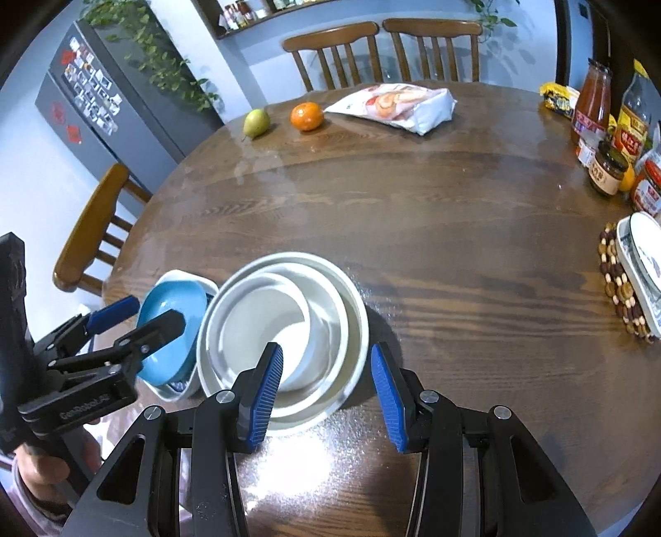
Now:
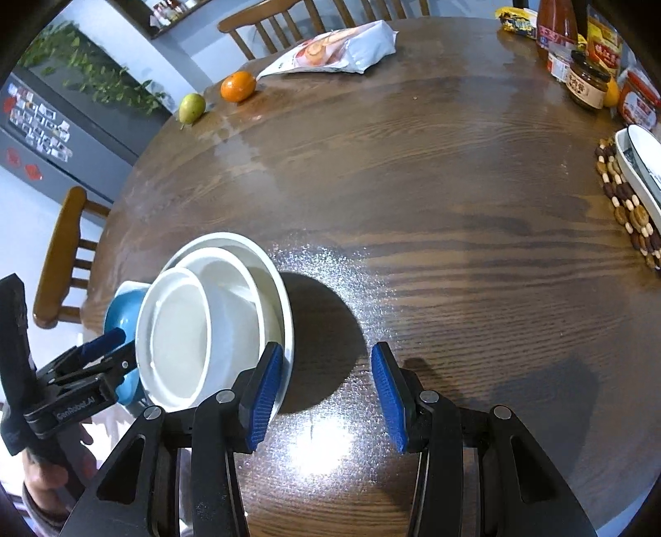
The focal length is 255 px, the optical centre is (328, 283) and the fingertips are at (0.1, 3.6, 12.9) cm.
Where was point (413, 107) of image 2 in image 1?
[461, 178]
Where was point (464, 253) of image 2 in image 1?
[481, 305]
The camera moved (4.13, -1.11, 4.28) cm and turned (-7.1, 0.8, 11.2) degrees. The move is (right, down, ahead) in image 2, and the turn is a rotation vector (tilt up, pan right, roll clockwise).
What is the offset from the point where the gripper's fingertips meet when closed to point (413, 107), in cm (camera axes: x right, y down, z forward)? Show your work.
In image 1: (461, 178)
Lens distortion: too large to triangulate
Estimated depth ≈ 20.2 cm
Right of the camera ≈ 8.6 cm
Down from the camera ≈ -17.7 cm
Offset = (right, down, depth) − fingertips = (8.6, -17.7, 20.2) − (0.1, 3.6, 12.9) = (8.5, -21.3, 7.3) cm
Between the fingers? no
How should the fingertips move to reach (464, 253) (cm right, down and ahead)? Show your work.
In image 1: (481, 305)
Lens distortion: too large to triangulate
Estimated depth ≈ 15.0 cm
Right of the camera ≈ 9.0 cm
Down from the camera ≈ -2.0 cm
Offset = (right, down, depth) − fingertips = (9.0, -2.0, 15.0) − (0.1, 3.6, 12.9) = (8.9, -5.6, 2.1) cm
Between the fingers? no
